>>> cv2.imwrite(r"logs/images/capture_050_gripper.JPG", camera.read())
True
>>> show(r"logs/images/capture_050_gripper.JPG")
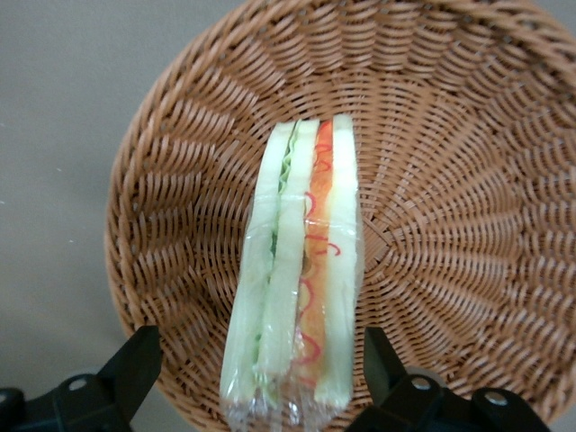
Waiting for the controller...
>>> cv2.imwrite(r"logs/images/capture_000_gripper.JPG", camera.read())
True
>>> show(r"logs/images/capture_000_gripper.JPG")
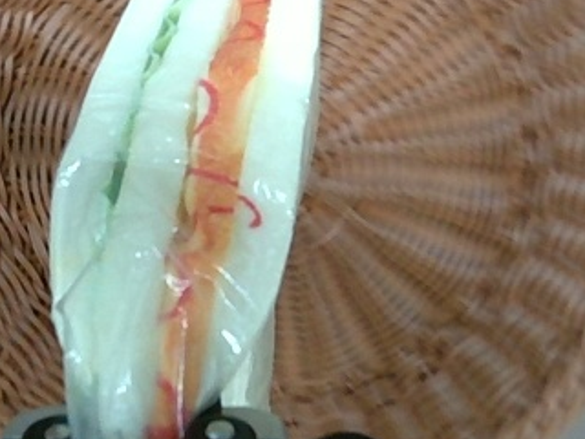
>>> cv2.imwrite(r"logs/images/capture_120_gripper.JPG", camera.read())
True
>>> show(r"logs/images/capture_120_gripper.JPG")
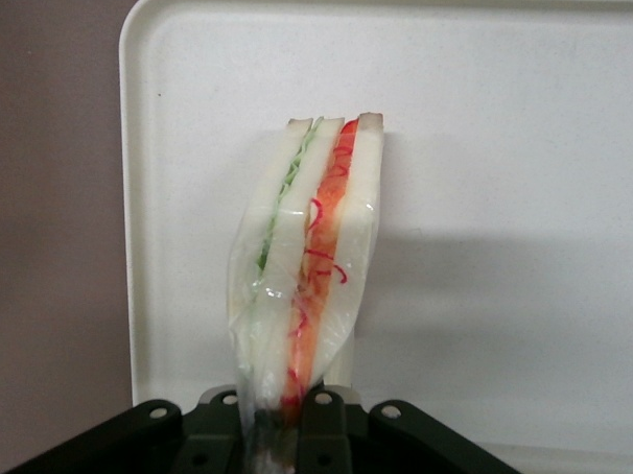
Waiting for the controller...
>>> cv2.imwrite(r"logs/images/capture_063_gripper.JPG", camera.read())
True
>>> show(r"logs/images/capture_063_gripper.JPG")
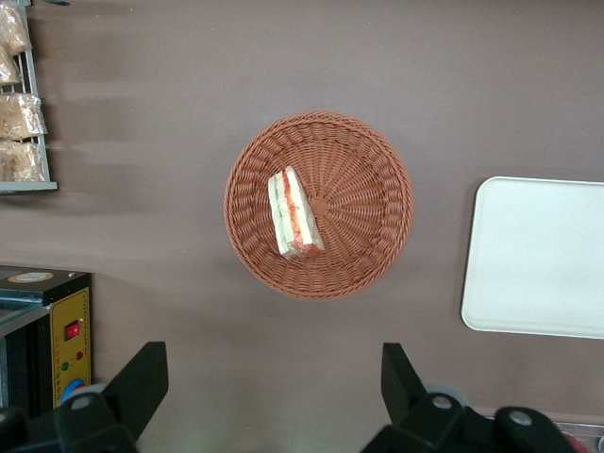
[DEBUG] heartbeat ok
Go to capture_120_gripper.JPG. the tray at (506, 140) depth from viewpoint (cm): 21
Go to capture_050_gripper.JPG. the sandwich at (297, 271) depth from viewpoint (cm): 14
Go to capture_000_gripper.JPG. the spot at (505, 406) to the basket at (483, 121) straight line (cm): 11
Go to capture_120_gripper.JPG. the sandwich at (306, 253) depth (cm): 14
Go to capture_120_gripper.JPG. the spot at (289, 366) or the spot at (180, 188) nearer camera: spot at (289, 366)
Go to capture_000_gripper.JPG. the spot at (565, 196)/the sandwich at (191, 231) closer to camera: sandwich at (191, 231)
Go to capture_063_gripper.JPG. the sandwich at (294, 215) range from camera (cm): 53
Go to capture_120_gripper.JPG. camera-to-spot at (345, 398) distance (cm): 13
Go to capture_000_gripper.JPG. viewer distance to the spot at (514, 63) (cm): 29
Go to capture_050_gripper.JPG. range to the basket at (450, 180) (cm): 22
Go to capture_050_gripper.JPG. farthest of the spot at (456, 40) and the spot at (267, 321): spot at (456, 40)
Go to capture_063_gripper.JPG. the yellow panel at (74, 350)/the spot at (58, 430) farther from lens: yellow panel at (74, 350)
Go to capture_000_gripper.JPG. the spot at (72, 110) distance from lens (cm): 28
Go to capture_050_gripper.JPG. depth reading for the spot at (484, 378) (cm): 23
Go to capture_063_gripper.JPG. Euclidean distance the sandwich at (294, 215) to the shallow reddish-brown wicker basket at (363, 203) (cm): 14
